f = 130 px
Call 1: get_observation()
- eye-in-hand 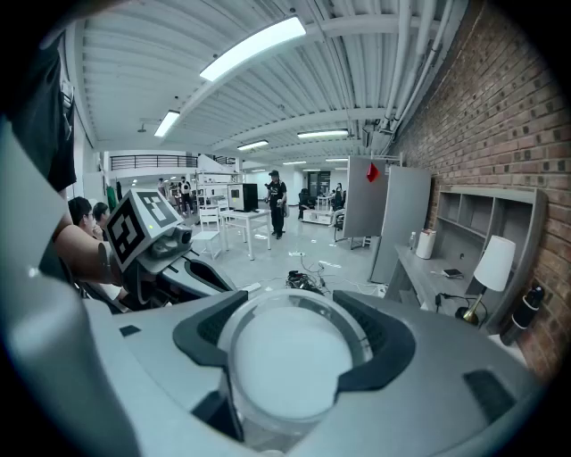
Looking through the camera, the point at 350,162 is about 1.19 m away.
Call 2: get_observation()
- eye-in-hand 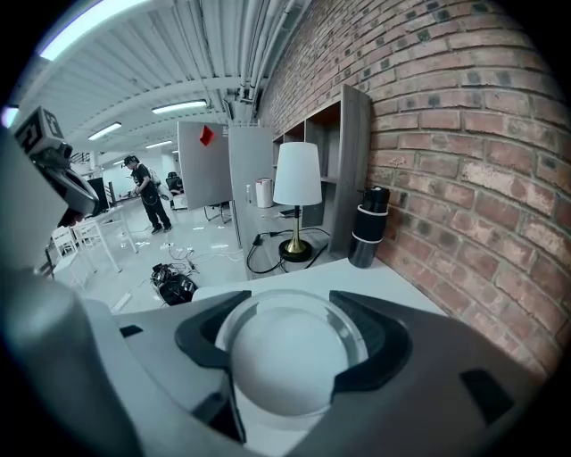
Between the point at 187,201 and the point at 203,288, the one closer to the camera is the point at 203,288.
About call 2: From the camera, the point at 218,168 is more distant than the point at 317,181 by 0.90 m.
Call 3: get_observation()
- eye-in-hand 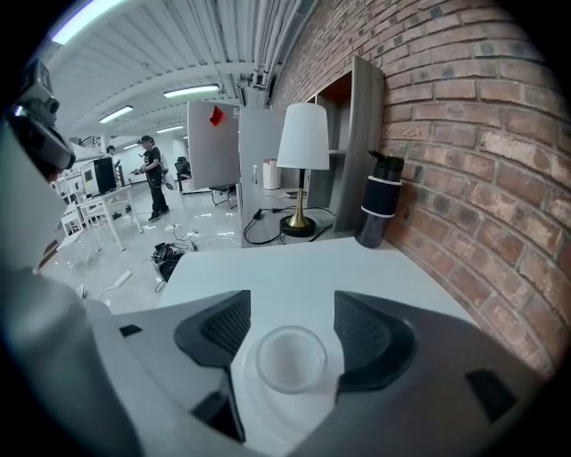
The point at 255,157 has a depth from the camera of 1.40 m.
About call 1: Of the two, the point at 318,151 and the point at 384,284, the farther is the point at 318,151.
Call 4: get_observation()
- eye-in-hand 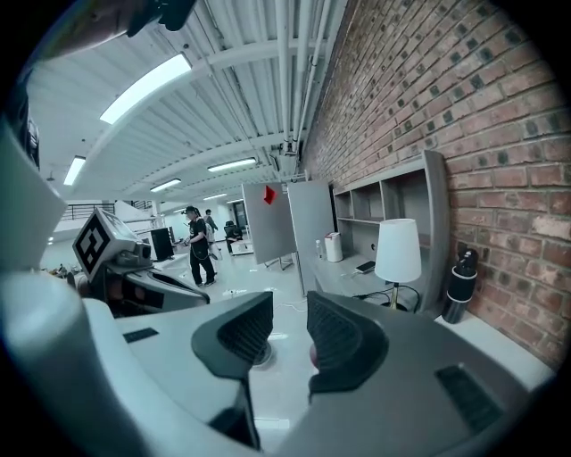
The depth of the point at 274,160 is 3.63 m.
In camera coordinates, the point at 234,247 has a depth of 4.33 m.
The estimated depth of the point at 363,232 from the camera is 1.02 m.
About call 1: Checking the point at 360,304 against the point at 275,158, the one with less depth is the point at 360,304.
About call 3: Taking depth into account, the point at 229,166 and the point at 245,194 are 0.72 m apart.
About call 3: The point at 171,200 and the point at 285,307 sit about 4.54 m from each other.
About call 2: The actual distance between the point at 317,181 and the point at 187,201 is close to 1.31 m.
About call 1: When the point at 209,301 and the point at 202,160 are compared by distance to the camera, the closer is the point at 209,301.
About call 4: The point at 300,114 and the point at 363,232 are 1.79 m apart.
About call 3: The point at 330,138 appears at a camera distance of 0.55 m.
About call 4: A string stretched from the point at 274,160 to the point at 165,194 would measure 4.13 m.
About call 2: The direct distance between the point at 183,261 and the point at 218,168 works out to 1.24 m.
